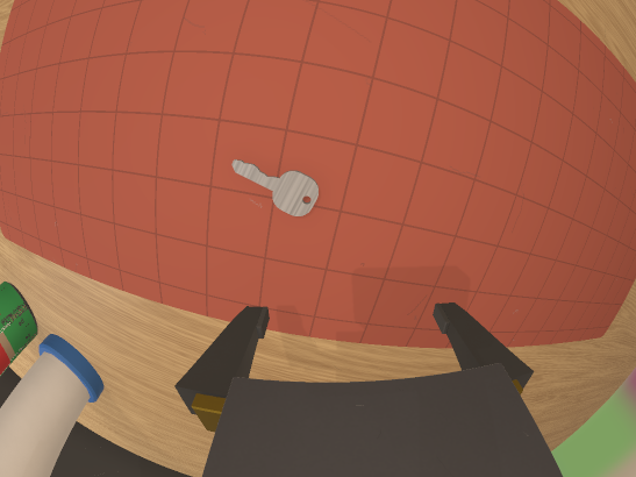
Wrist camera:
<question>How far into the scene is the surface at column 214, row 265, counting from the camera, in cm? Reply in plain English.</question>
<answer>The range from the camera to the surface at column 214, row 265 is 14 cm.</answer>
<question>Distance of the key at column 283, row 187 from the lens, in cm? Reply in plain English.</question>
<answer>The distance between the lens and the key at column 283, row 187 is 12 cm.</answer>
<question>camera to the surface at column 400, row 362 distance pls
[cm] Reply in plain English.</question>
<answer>The distance between the lens and the surface at column 400, row 362 is 18 cm.</answer>
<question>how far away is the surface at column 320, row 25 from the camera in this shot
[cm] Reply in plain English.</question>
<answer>From the viewpoint of this photo, the surface at column 320, row 25 is 10 cm away.</answer>
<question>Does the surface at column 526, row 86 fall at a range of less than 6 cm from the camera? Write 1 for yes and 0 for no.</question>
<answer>0</answer>
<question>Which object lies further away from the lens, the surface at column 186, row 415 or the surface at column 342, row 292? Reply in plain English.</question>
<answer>Comparing the surface at column 186, row 415 with the surface at column 342, row 292, the object at greater depth is the surface at column 186, row 415.</answer>
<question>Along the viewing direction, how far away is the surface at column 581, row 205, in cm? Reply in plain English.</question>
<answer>The surface at column 581, row 205 has a depth from the camera of 13 cm.</answer>
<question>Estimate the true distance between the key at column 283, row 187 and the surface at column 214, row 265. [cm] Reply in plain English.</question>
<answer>A straight line from the key at column 283, row 187 to the surface at column 214, row 265 would be 6 cm long.</answer>
